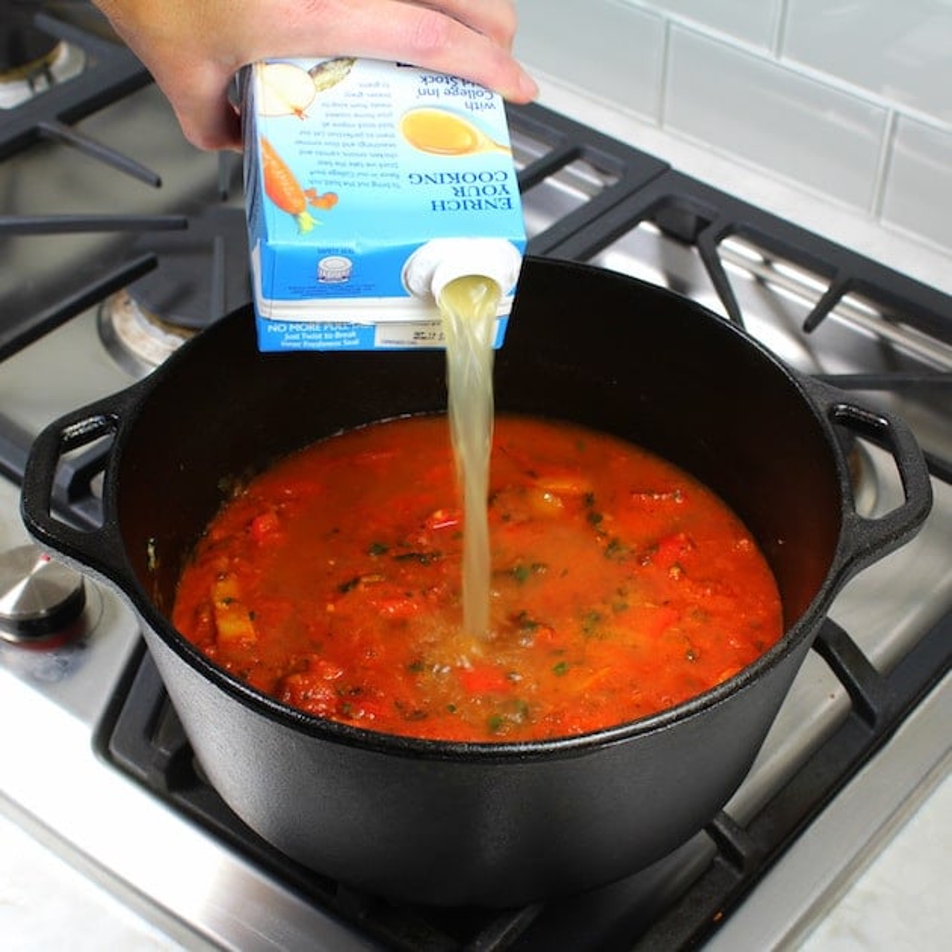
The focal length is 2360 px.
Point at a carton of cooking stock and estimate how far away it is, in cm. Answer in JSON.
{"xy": [374, 200], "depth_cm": 80.0}
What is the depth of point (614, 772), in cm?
76.2
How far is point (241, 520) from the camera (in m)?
0.981
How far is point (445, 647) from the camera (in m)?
0.908
